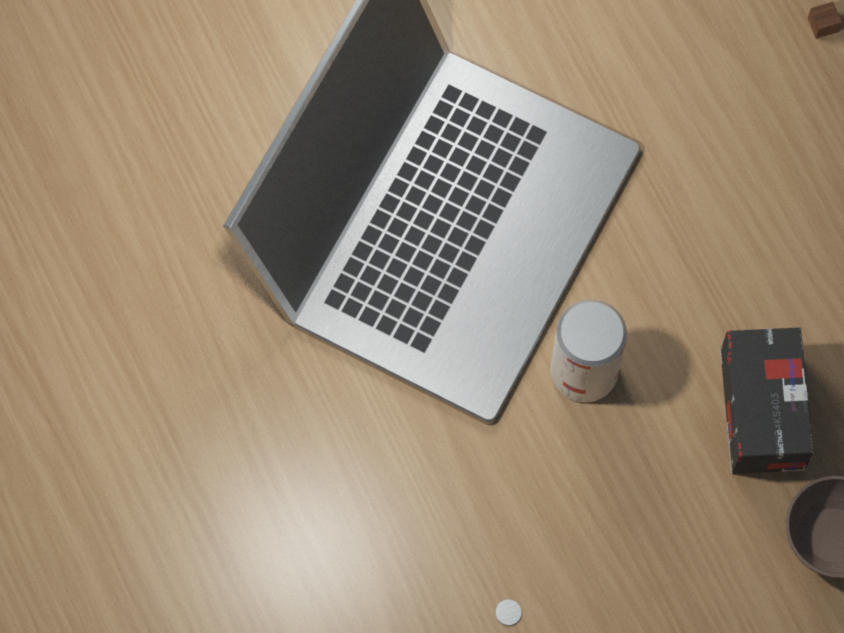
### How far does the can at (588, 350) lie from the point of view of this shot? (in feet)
8.2 feet.

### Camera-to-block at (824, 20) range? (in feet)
8.9 feet.

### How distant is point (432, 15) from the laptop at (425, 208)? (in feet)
0.6 feet.

